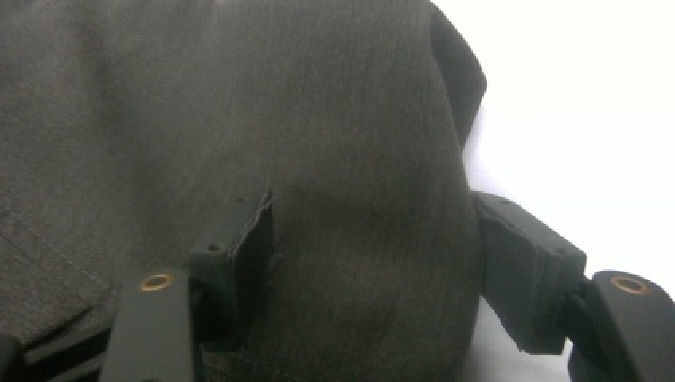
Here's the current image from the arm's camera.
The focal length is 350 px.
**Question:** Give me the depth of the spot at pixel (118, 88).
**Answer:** Close to 18.1cm.

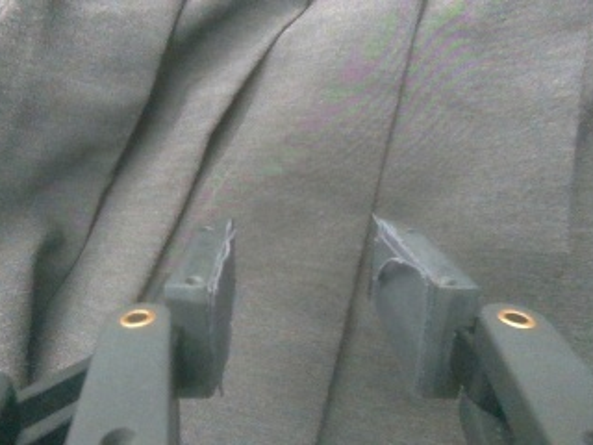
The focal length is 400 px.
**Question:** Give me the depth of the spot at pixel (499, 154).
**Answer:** Close to 16.1cm.

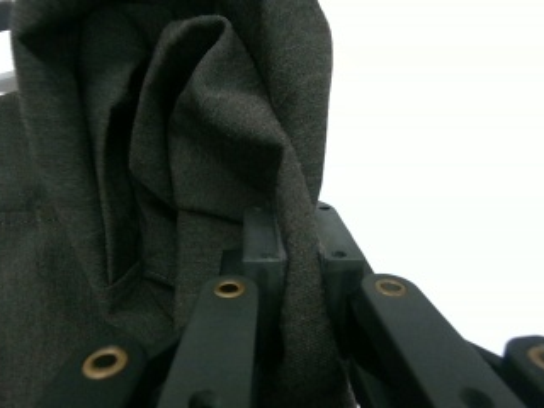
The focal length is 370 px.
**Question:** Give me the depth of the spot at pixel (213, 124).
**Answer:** Close to 9.5cm.

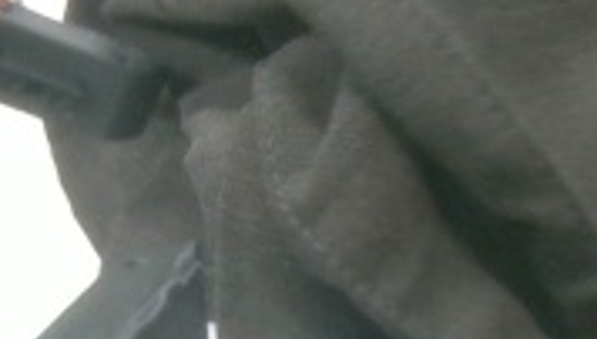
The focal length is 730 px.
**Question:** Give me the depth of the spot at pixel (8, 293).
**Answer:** Close to 24.3cm.

